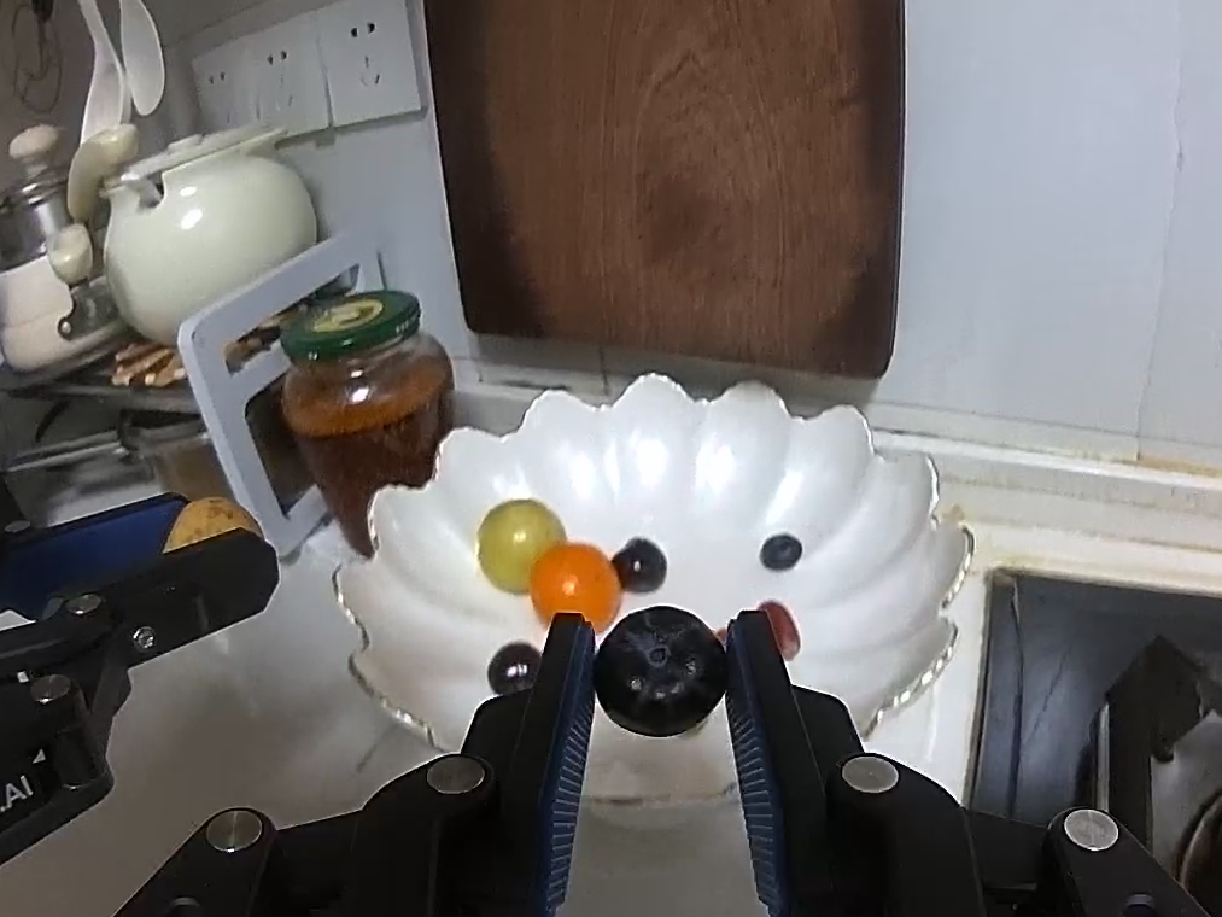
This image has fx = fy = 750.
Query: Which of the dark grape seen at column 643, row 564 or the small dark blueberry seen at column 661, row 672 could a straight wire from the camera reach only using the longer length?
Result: the dark grape
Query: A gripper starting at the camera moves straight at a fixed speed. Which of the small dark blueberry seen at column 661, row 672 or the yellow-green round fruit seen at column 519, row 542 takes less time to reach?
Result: the small dark blueberry
